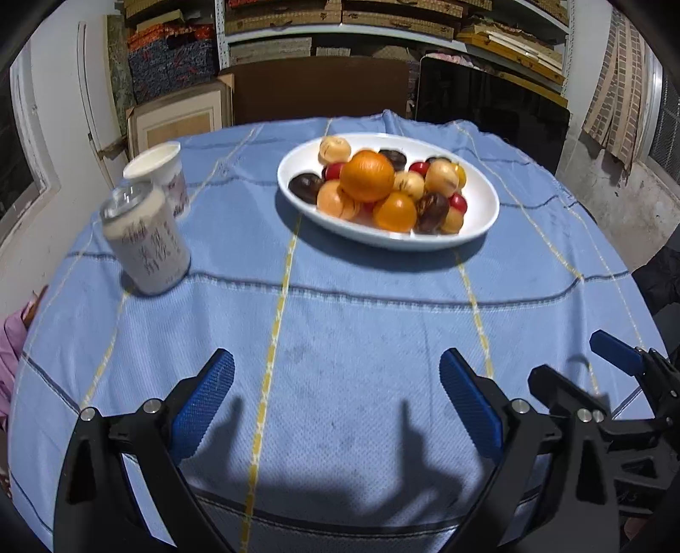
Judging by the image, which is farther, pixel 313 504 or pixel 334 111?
pixel 334 111

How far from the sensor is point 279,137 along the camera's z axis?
43.0cm

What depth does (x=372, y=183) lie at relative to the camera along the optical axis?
199 millimetres

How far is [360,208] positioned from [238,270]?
123 mm

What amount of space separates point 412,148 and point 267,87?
1.00 meters

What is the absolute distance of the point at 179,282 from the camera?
20.8 cm

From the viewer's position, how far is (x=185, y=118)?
0.93 m

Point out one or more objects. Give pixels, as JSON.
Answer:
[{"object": "plate", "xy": [476, 221]}]

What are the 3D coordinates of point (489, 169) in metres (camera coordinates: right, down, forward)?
(0.279, -0.200, 0.383)

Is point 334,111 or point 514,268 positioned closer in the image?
point 514,268

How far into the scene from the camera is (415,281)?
0.695 feet

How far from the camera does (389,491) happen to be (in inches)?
4.40

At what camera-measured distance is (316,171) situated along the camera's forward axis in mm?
320

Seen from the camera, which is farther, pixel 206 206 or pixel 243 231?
pixel 206 206

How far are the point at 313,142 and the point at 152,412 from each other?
13.80 inches

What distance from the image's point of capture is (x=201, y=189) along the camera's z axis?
0.31 metres

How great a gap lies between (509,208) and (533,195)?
10.0 cm

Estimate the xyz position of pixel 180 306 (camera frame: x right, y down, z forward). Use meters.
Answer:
(-0.130, 0.022, 0.191)
